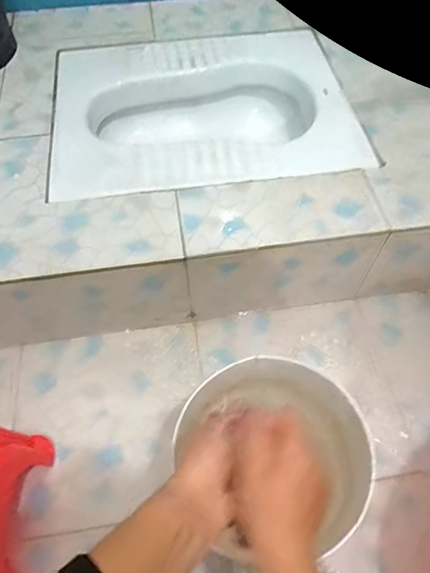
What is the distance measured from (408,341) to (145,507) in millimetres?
579

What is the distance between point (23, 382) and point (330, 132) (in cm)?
66.2

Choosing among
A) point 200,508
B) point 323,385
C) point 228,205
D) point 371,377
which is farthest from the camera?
point 371,377

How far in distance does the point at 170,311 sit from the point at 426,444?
0.447m

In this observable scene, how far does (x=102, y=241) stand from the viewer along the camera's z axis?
58.4 centimetres

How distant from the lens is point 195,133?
0.880 m

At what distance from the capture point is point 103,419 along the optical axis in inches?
25.64

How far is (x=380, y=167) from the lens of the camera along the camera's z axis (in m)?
0.664

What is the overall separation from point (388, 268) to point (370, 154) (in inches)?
7.35

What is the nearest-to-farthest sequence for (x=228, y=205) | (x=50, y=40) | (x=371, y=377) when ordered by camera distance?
(x=228, y=205) → (x=371, y=377) → (x=50, y=40)

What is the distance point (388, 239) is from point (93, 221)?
434mm

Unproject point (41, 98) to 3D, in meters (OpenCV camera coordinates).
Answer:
(-0.312, -0.339, 0.748)

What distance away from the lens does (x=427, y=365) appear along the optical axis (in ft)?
2.307

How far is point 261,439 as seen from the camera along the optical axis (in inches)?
12.86

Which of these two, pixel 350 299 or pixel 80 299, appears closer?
pixel 80 299

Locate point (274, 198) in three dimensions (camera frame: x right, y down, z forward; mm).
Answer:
(90, -134, 631)

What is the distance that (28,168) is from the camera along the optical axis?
2.201 feet

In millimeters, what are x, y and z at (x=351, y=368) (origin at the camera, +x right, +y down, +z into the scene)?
(228, 137, 695)

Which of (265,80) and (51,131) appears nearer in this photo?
(51,131)

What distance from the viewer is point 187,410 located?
1.546ft

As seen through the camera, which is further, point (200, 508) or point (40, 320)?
point (40, 320)

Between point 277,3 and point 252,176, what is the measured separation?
52.9 centimetres

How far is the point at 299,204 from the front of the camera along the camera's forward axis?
2.041 ft
